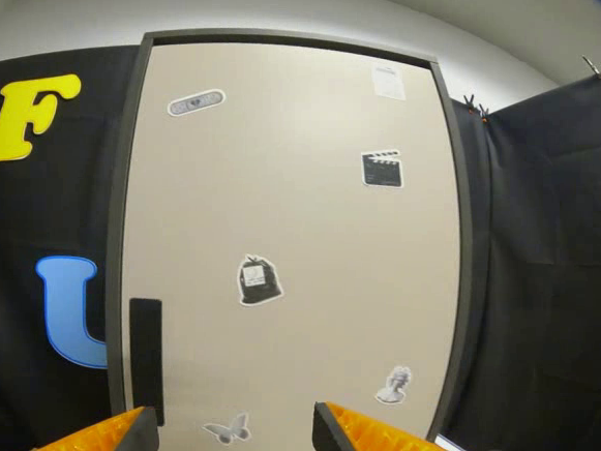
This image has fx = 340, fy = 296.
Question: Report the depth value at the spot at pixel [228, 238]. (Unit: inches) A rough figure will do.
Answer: about 13in

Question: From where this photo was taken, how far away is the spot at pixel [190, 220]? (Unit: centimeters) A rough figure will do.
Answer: about 32cm

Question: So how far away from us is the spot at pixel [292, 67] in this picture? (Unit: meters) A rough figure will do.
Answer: about 0.35m

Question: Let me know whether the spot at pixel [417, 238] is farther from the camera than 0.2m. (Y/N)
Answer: Y

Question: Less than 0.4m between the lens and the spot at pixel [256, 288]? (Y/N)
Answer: Y

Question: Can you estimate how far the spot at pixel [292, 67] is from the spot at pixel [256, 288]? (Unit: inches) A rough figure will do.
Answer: about 11in

